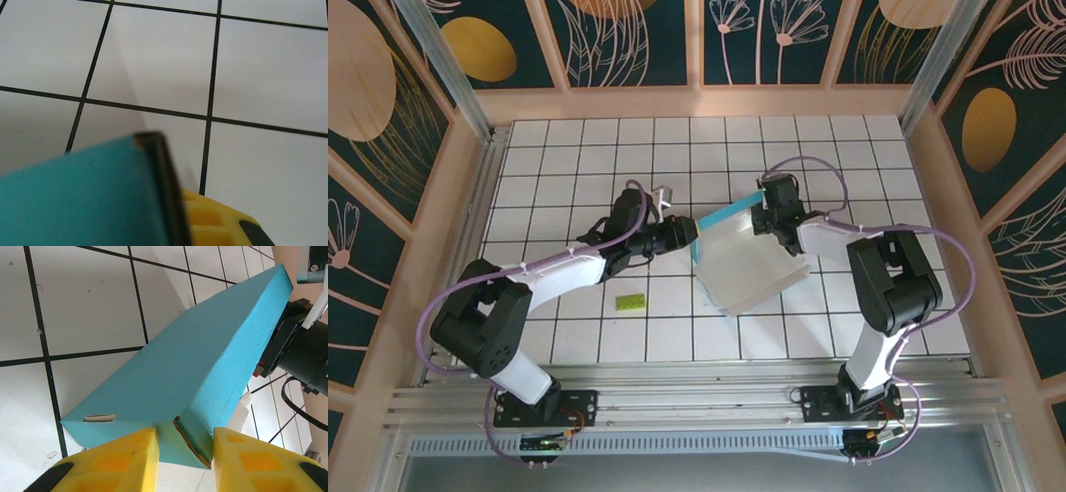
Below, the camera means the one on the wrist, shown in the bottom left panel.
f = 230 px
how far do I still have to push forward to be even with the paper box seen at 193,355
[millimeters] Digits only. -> 47
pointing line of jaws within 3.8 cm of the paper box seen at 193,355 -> Yep
